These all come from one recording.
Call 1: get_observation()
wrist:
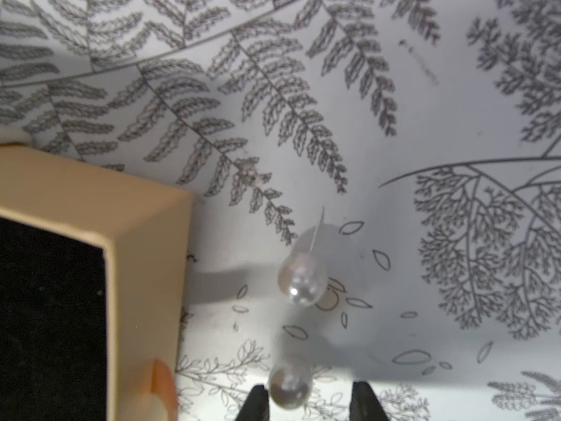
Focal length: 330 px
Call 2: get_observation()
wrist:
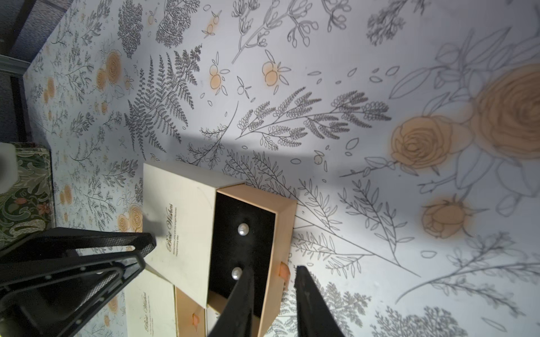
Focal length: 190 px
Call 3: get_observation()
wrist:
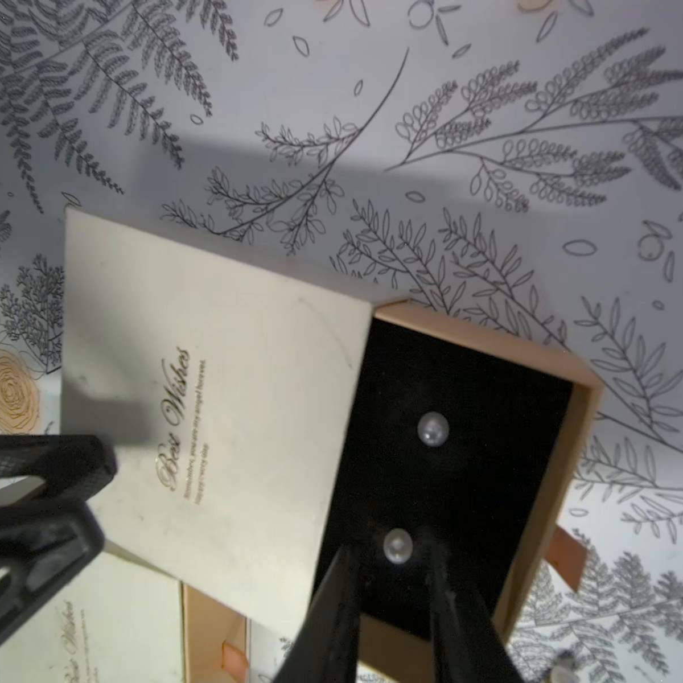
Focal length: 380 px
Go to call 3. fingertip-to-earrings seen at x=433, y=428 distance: 3 centimeters
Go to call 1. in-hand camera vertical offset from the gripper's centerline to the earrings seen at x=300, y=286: up 3 centimeters
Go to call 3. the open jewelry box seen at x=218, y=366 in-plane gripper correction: left 5 centimeters, up 4 centimeters
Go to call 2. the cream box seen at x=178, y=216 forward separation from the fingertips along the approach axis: 5 centimeters
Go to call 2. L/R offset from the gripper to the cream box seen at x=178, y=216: left 7 centimeters
